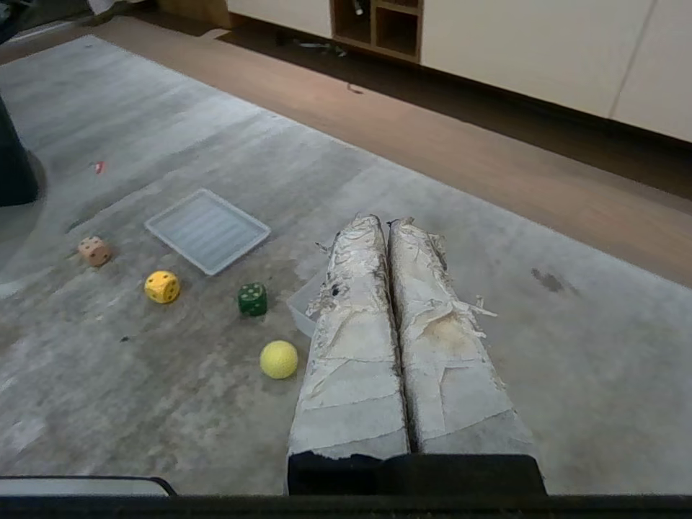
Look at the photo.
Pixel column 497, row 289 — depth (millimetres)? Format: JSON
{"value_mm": 950}
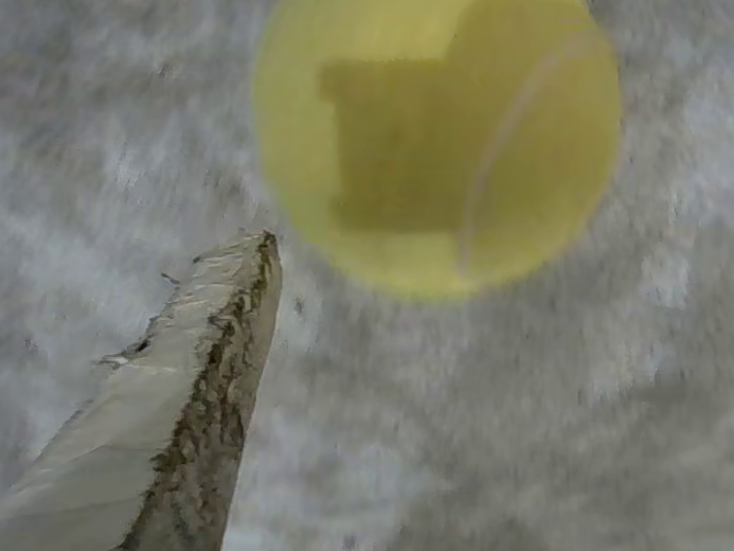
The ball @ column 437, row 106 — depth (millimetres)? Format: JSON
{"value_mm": 103}
